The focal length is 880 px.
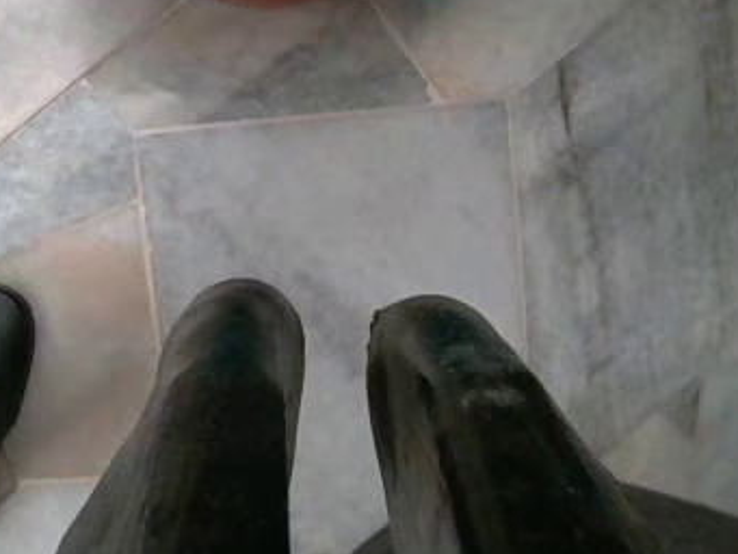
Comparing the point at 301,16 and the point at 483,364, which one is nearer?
the point at 483,364

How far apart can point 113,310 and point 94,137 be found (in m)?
0.125

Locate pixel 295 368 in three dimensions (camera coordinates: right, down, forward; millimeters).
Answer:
(-9, 10, 97)

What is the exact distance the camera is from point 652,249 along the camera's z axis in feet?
2.391

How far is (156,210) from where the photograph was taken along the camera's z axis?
0.613m

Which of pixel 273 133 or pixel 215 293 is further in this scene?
pixel 273 133

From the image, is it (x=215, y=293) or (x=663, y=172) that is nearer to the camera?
(x=215, y=293)

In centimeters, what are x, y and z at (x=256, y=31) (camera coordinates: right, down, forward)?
(-8.4, -17.9, 61.9)

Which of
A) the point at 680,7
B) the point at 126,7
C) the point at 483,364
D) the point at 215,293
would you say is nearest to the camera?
the point at 483,364

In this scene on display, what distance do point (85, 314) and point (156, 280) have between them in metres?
0.057

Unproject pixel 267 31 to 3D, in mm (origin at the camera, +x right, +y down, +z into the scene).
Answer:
(-76, -180, 621)

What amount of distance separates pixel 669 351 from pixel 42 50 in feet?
1.805

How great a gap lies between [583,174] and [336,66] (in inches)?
8.56

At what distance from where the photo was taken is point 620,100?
70.6 cm

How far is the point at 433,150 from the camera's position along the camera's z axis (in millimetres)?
665

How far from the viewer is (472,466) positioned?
0.066 metres

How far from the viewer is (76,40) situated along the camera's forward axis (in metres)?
0.587

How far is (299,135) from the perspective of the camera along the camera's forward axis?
0.635 m

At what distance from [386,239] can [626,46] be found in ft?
0.814

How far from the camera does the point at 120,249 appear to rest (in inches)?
23.95

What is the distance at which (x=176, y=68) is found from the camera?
607 mm

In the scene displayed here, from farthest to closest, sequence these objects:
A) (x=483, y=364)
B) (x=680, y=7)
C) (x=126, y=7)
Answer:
(x=680, y=7), (x=126, y=7), (x=483, y=364)

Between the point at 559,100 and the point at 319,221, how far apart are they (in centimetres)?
21.4
